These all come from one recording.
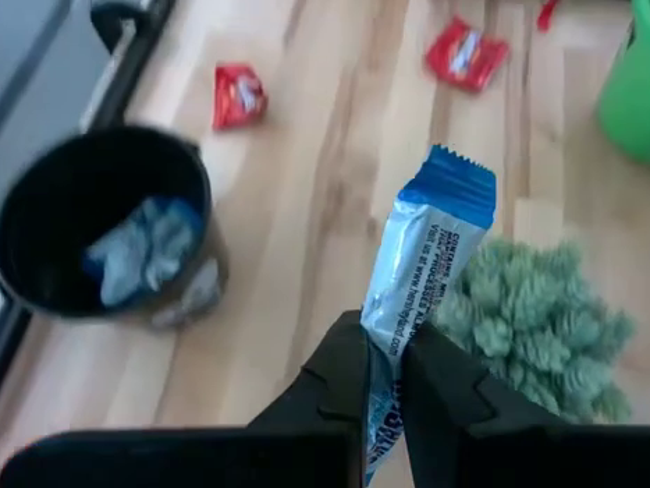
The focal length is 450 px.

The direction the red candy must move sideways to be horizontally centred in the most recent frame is left.
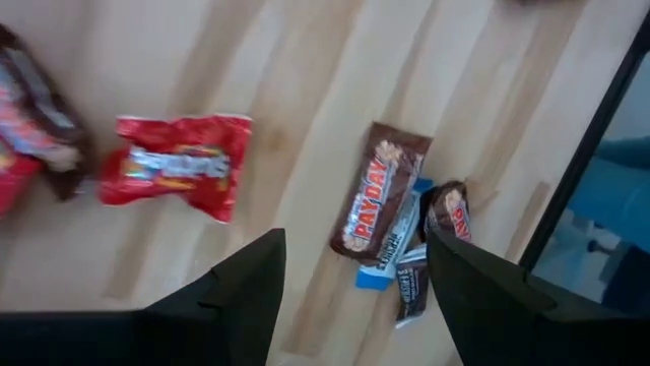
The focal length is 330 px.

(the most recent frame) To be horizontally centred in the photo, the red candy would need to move right.
